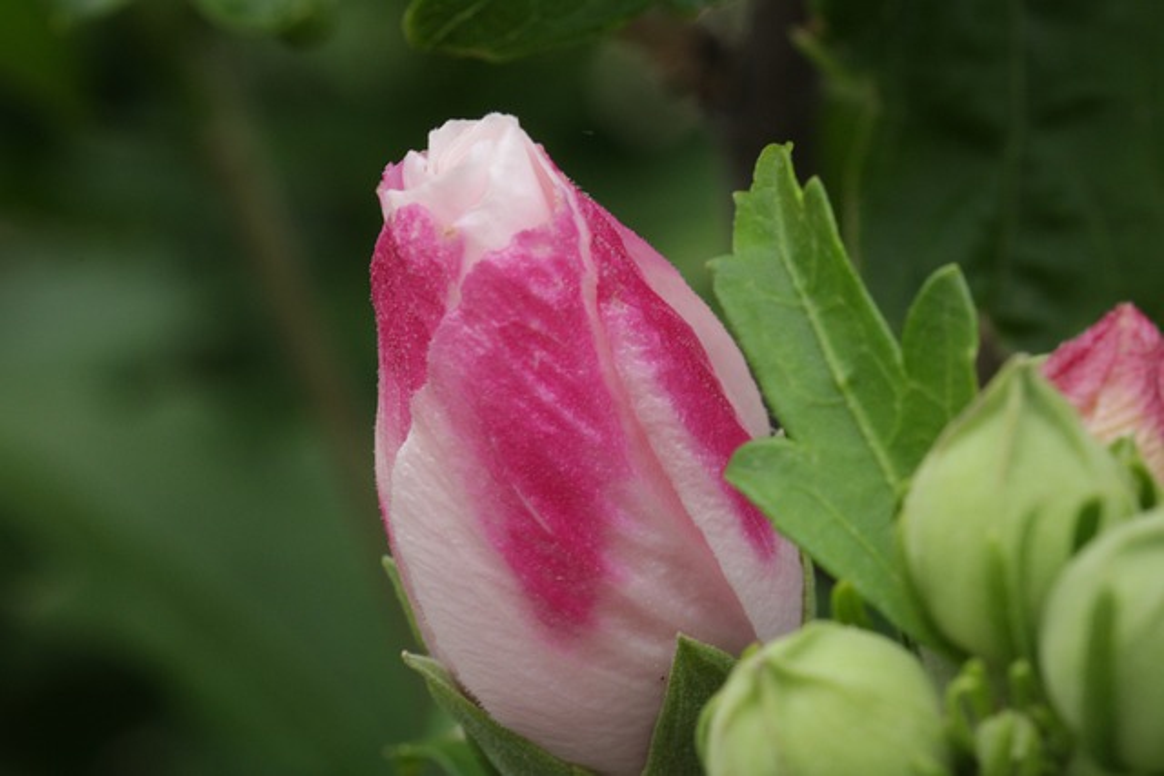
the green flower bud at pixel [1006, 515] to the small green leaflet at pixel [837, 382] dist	2.1 centimetres.
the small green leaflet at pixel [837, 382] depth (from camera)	17.8 centimetres.
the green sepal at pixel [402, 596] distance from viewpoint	18.7 centimetres.
